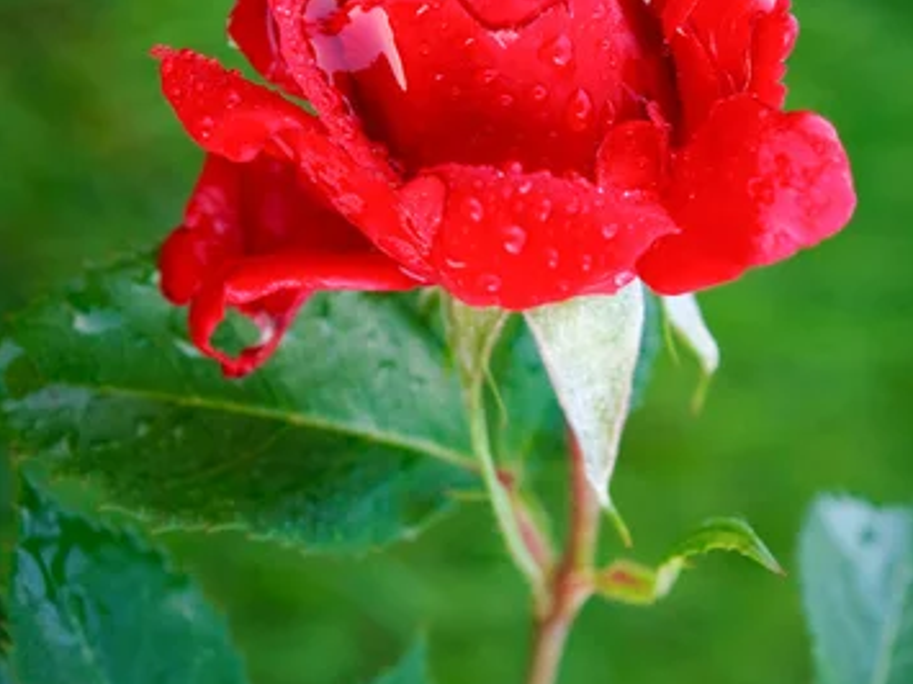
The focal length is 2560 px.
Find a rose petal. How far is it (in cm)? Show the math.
Pixel: (495, 78)
Endpoints: (338, 65), (669, 86)
Apparent span = √((669 − 338)² + (86 − 65)²) = 332 px
Actual span ≈ 3.4 cm
Depth = focal length × actual span / apparent span = 2560 × 3.4 / 332 = 26.2 cm
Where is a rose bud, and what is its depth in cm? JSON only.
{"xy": [507, 78], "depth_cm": 25.9}
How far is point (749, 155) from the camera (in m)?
0.254
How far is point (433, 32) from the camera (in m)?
0.257
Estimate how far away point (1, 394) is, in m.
0.297
